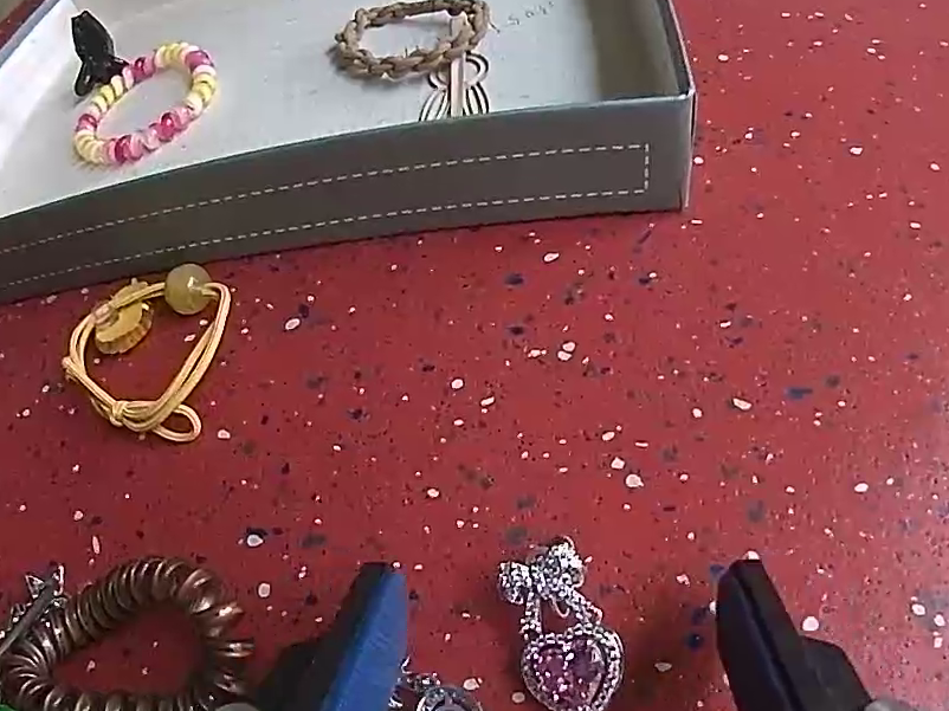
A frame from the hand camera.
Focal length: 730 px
Judging by the image, how wide do you think the heart pendant located at <574, 671> is? Reply in plain English.
Answer:
Something like 0.018 m.
Judging from the image, how far is the heart pendant located at <574, 671> from the tray located at <304, 153>? Reply in plain English.
Answer:
Just about 0.129 m.
Which sits in front relative to the camera, the heart pendant located at <574, 671> or the tray located at <304, 153>? Reply in plain English.
Answer:
Looks like the heart pendant.
